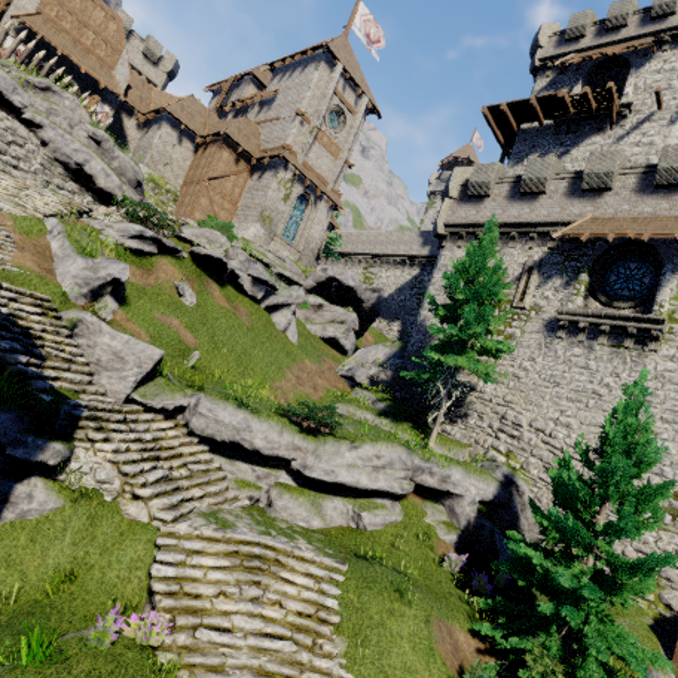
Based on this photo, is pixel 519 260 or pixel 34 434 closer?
pixel 34 434

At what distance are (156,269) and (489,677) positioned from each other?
1762 centimetres

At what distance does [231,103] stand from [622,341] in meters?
36.3

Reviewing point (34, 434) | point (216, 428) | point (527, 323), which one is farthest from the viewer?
point (527, 323)

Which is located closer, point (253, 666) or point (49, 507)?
point (253, 666)

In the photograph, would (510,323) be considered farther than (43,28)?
No

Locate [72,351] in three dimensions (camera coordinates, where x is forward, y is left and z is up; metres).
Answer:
(13.07, 7.13, -0.37)

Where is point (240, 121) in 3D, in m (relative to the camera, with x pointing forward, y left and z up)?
(36.04, 7.18, 15.87)

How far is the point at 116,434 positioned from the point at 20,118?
17.9 metres

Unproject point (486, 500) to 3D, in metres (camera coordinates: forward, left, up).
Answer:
(15.28, -4.90, -5.34)

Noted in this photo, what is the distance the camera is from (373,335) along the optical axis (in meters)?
42.3

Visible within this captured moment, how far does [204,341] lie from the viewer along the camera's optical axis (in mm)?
18990

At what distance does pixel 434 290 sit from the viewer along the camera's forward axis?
86.1 feet

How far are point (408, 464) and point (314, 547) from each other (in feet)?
14.7

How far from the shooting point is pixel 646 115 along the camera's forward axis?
28.0 metres

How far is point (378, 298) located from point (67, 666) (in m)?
30.2

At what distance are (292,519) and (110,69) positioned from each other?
31351 mm

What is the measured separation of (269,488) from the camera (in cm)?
1423

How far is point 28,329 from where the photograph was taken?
12.4 m

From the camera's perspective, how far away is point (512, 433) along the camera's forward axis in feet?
66.0

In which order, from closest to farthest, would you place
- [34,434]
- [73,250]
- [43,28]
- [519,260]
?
[34,434], [73,250], [519,260], [43,28]

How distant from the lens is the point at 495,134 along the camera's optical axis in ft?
114

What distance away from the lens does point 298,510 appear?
13418 millimetres
